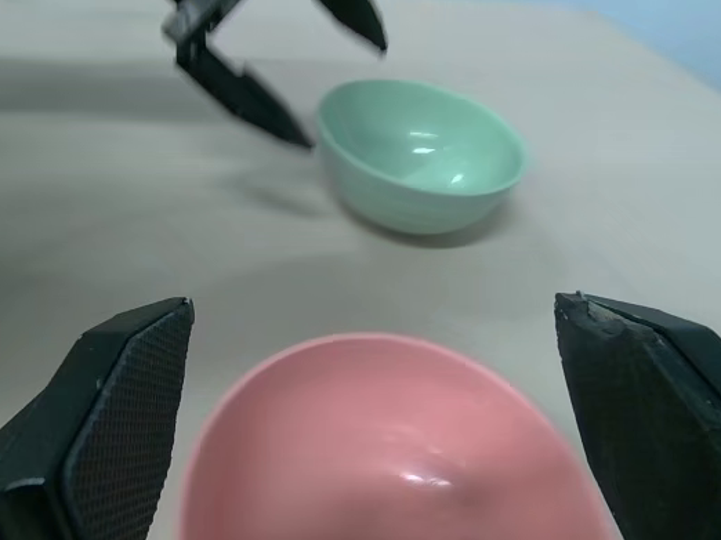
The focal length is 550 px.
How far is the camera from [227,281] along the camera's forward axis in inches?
11.12

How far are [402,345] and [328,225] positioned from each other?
0.138m

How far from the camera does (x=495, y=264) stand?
0.338m

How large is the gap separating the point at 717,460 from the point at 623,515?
2.3cm

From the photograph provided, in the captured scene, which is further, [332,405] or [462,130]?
[462,130]

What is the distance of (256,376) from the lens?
0.180 metres

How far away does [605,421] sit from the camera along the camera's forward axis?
0.281 feet

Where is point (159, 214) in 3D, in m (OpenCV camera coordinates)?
(-0.115, -0.032, 0.305)

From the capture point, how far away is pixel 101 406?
0.063m

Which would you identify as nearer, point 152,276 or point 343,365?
point 343,365

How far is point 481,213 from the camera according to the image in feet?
1.044

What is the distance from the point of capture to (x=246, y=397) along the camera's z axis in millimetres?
178

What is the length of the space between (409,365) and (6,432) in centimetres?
16.5

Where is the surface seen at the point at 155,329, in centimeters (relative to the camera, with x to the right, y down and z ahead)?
(-3.1, 0.9, 8.1)

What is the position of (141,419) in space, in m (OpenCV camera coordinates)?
(-0.030, 0.021, 0.074)

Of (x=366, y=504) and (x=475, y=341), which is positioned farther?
(x=475, y=341)

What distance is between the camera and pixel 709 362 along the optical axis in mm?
71

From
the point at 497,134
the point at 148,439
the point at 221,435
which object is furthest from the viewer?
the point at 497,134

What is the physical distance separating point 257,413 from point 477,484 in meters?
0.093

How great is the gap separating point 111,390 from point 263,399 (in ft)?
0.406

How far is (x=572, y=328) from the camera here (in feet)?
0.319

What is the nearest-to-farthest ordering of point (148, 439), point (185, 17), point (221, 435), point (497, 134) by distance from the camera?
point (148, 439) → point (221, 435) → point (185, 17) → point (497, 134)
